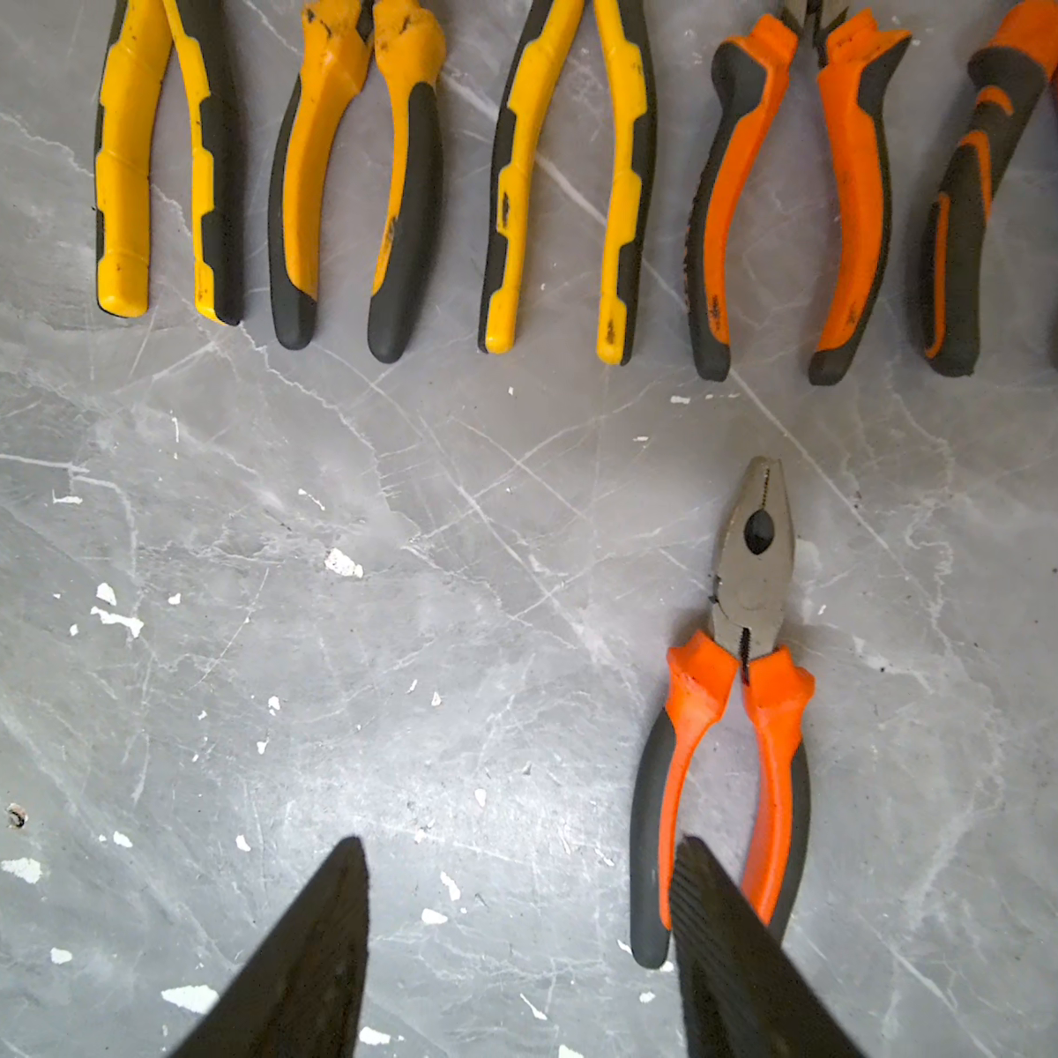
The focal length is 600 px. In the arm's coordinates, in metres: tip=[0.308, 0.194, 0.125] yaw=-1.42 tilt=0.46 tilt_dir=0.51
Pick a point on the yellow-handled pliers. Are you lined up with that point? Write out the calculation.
Yellow-handled pliers: at (532, 100)
Spot straight below the gripper: (565, 675)
Offset right in the picture: about -0.012 m
Offset up in the picture: about 0.175 m
Picture right, in the arm's axes = (cos(yaw), sin(yaw)) = (cos(-1.42), sin(-1.42)) = (0.150, -0.989)
Picture up, in the arm's axes = (-sin(yaw), cos(yaw)) = (0.989, 0.150)
Move = offset right * picture right + offset up * picture up = -0.012 * (0.150, -0.989) + 0.175 * (0.989, 0.150) = (0.171, 0.038) m
Target = tip + move = (0.308, 0.194) + (0.171, 0.038) = (0.479, 0.232) m
Length of the move = sqrt(0.171^2 + 0.038^2) = 0.175 m
Lined up (within 0.02 m)? 0.175 >= 0.02, so no
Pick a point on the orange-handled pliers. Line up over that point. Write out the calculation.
Orange-handled pliers: at (733, 648)
Spot straight below the gripper: (565, 675)
Offset right in the picture: about 0.053 m
Offset up in the picture: about 0.015 m
Picture right, in the arm's axes = (cos(yaw), sin(yaw)) = (cos(-1.42), sin(-1.42)) = (0.150, -0.989)
Picture up, in the arm's axes = (-sin(yaw), cos(yaw)) = (0.989, 0.150)
Move = offset right * picture right + offset up * picture up = 0.053 * (0.150, -0.989) + 0.015 * (0.989, 0.150) = (0.023, -0.050) m
Target = tip + move = (0.308, 0.194) + (0.023, -0.050) = (0.331, 0.144) m
Length of the move = sqrt(0.023^2 + (-0.050)^2) = 0.055 m
Lined up to begin with (within 0.02 m)? 0.055 >= 0.02, so no
